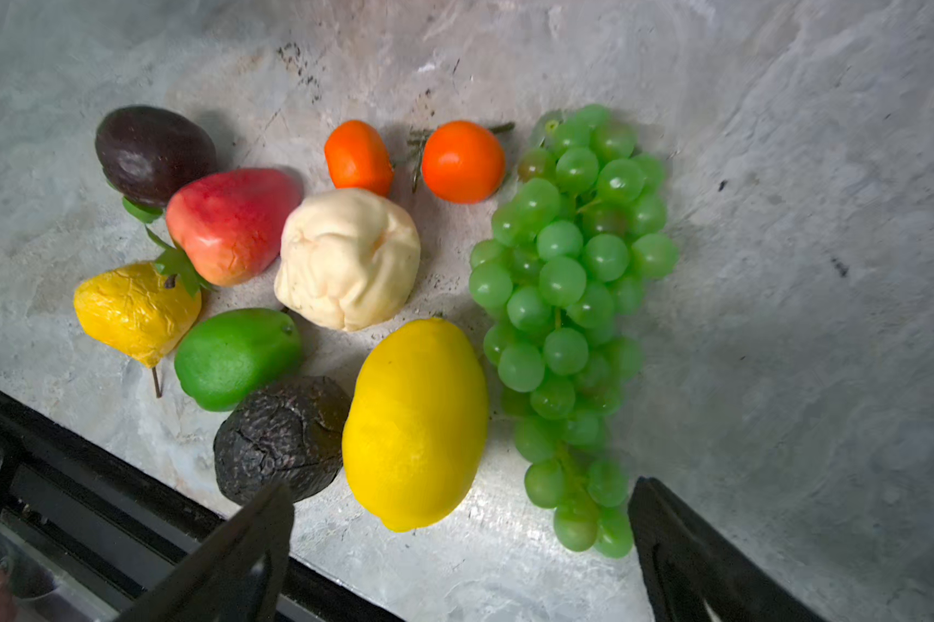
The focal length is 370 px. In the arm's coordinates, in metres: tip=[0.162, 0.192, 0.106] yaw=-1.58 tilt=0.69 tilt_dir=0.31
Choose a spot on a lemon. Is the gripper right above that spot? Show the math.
Lemon: pixel (418, 419)
Where the gripper would land: (504, 430)
Error right in the image ~ -0.026 m
Error up in the image ~ 0.012 m
Image right, in the arm's axes = (cos(yaw), sin(yaw)) = (cos(-1.58), sin(-1.58)) = (-0.009, -1.000)
Image up, in the arm's axes = (-sin(yaw), cos(yaw)) = (1.000, -0.009)
Move = error right * image right + error up * image up = -0.026 * (-0.009, -1.000) + 0.012 * (1.000, -0.009) = (0.012, 0.026) m
Target = tip + move = (0.162, 0.192) + (0.012, 0.026) = (0.174, 0.218) m
Length of the move = sqrt(0.012**2 + 0.026**2) = 0.029 m
Lined up (within 0.02 m)? 0.029 >= 0.02, so no
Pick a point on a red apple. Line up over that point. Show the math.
Red apple: pixel (225, 214)
Where the gripper would land: (504, 430)
Error right in the image ~ -0.143 m
Error up in the image ~ 0.107 m
Image right, in the arm's axes = (cos(yaw), sin(yaw)) = (cos(-1.58), sin(-1.58)) = (-0.009, -1.000)
Image up, in the arm's axes = (-sin(yaw), cos(yaw)) = (1.000, -0.009)
Move = error right * image right + error up * image up = -0.143 * (-0.009, -1.000) + 0.107 * (1.000, -0.009) = (0.108, 0.142) m
Target = tip + move = (0.162, 0.192) + (0.108, 0.142) = (0.270, 0.334) m
Length of the move = sqrt(0.108**2 + 0.142**2) = 0.178 m
Already lined up (within 0.02 m)? 0.178 >= 0.02, so no
